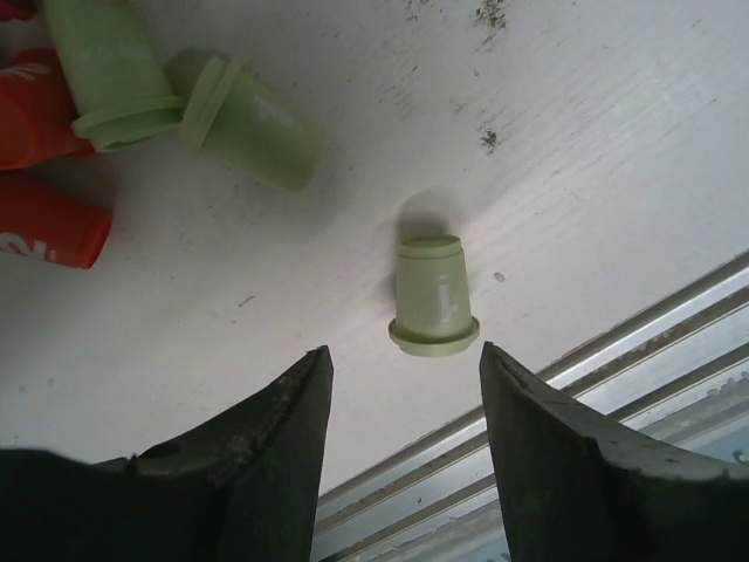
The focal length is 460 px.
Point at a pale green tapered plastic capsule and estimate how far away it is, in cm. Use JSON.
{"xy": [434, 293], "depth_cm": 17.1}
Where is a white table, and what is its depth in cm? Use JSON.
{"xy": [562, 141], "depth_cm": 16.9}
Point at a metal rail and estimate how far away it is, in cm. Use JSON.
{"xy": [609, 375], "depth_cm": 22.1}
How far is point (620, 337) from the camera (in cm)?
21.0
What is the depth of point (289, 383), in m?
0.112
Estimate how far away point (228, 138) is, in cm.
14.2
